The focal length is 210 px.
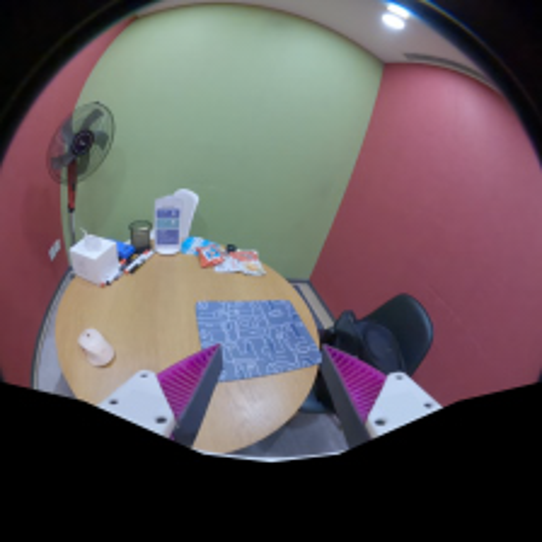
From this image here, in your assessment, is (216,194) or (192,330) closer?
(192,330)

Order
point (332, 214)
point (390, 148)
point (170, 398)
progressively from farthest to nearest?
1. point (332, 214)
2. point (390, 148)
3. point (170, 398)

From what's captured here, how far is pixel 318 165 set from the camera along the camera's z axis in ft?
4.958

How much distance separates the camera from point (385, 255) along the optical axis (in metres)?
1.351

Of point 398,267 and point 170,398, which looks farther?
point 398,267

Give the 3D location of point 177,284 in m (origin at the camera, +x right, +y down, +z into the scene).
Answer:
(-0.286, 0.043, 0.604)

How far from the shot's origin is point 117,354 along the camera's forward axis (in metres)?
0.341

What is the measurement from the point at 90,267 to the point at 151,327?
276 mm

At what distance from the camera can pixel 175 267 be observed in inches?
26.33

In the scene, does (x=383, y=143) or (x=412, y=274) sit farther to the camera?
(x=383, y=143)

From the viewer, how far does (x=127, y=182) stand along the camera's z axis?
3.653 feet

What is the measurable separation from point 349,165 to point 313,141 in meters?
0.415

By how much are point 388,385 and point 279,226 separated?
1.719 metres

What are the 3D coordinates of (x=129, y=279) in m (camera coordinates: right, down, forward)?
(-0.437, 0.028, 0.545)

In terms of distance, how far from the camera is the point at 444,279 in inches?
36.32

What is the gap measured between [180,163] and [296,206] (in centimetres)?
97.3

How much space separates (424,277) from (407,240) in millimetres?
270

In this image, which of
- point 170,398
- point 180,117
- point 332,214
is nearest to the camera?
point 170,398

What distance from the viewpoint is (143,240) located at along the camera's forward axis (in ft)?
2.148

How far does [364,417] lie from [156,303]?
0.567 metres

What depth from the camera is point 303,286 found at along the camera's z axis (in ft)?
7.150

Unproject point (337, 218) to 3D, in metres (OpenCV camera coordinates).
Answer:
(0.600, -0.466, 1.822)

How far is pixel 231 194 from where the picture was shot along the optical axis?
4.794ft
